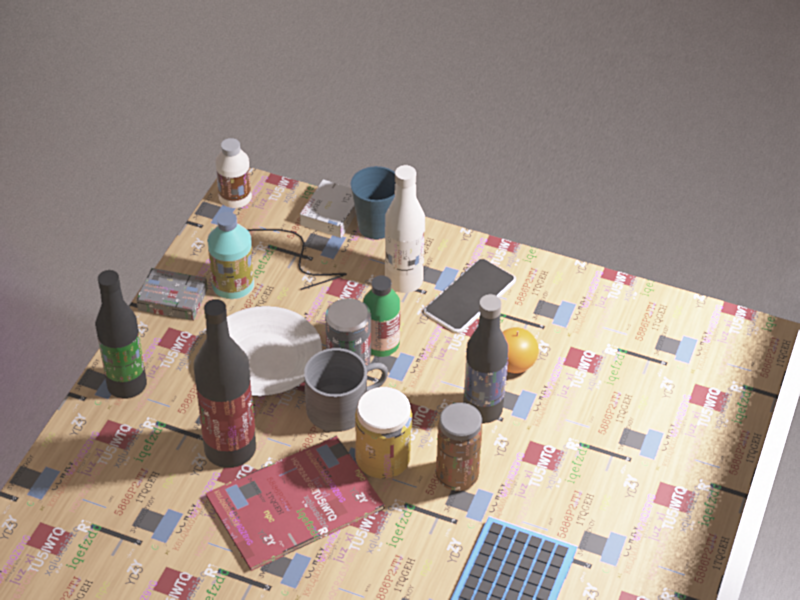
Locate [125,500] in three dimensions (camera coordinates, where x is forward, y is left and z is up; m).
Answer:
(2.298, 0.386, -0.282)

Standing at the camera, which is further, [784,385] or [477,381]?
[477,381]

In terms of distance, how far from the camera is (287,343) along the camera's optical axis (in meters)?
2.494

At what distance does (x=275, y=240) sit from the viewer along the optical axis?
2648 mm

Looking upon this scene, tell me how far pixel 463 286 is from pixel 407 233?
15.4cm

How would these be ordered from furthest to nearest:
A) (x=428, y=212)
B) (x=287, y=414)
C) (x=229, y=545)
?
(x=428, y=212), (x=287, y=414), (x=229, y=545)

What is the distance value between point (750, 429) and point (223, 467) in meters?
0.771

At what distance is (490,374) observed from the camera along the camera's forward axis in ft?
7.594

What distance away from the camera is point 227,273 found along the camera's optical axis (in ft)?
8.256

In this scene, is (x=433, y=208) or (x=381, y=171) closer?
(x=381, y=171)

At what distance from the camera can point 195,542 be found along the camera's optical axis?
2252 mm

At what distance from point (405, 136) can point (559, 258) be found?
124.4 centimetres

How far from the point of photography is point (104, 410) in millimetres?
2407

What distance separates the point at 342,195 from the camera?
8.794 feet

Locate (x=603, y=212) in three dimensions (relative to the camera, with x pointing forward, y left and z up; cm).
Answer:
(364.1, -45.4, 19.5)

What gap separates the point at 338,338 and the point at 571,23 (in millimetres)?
1951

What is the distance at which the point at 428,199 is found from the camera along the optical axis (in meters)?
3.663

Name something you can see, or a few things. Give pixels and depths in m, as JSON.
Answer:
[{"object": "plate", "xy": [274, 346], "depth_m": 2.489}, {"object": "bottle", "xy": [224, 393], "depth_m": 2.214}]
